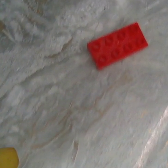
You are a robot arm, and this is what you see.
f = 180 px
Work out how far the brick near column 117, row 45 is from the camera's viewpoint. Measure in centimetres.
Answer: I'd say 20.5 centimetres.
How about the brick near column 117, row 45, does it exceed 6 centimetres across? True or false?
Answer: false
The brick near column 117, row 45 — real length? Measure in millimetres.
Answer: Around 64 millimetres long.
